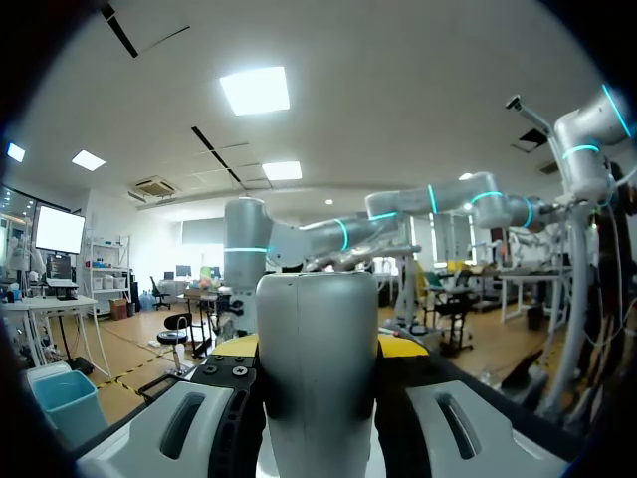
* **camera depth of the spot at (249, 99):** 155.0 centimeters
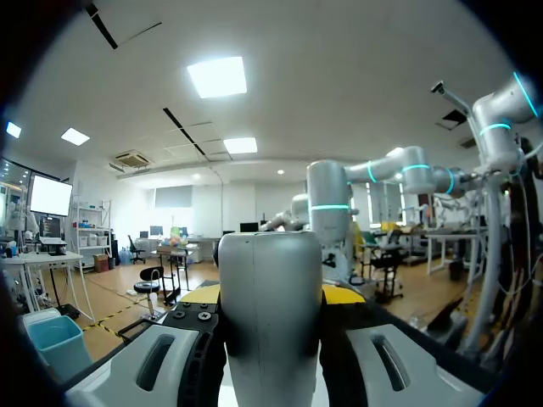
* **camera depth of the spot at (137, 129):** 206.4 centimeters
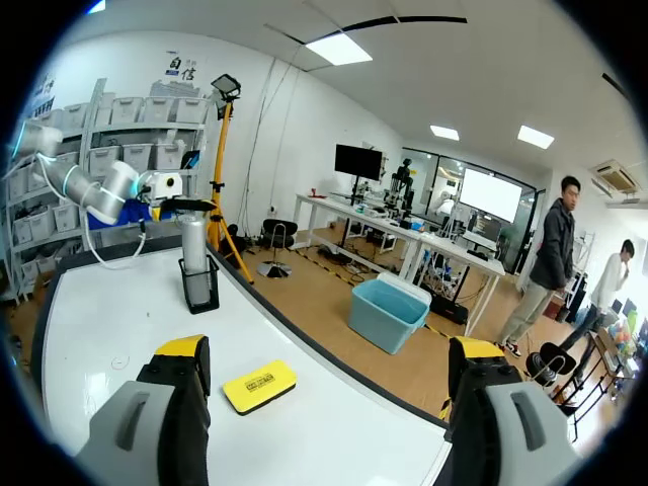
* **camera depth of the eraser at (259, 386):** 24.6 centimeters
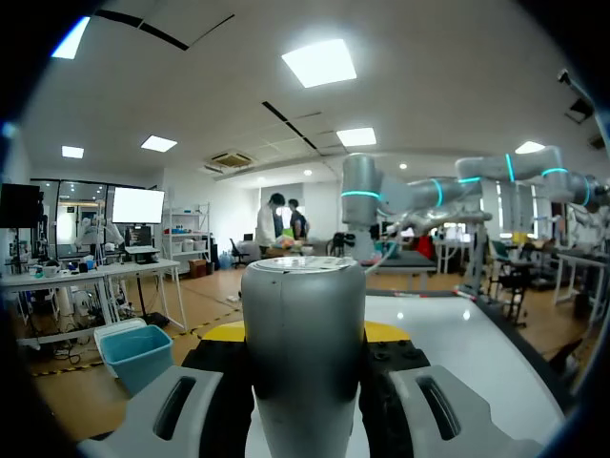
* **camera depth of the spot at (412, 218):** 155.8 centimeters
